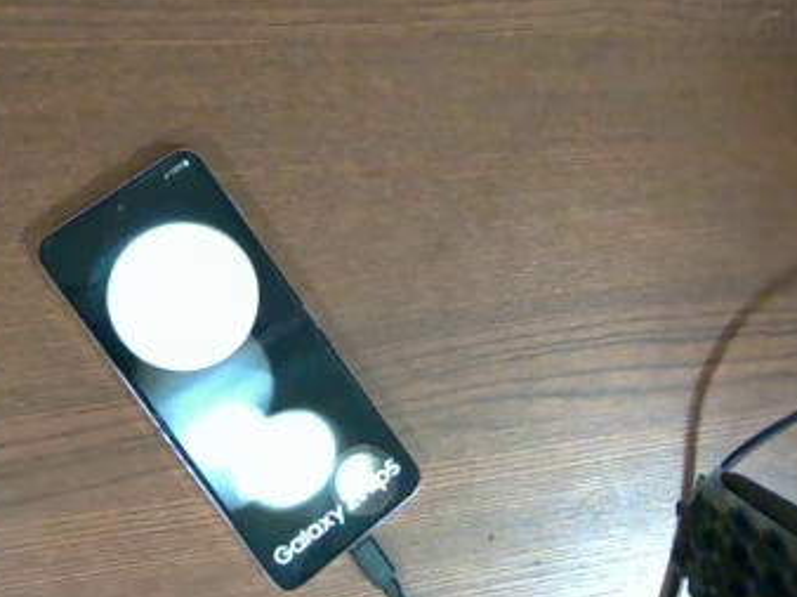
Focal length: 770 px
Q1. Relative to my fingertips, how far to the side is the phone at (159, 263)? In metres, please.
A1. 0.070 metres left, roughly.

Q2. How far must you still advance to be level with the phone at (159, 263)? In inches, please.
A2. Around 7.2 inches forward.

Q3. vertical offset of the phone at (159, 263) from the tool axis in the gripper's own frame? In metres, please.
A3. It's 0.064 metres down in the gripper's frame.

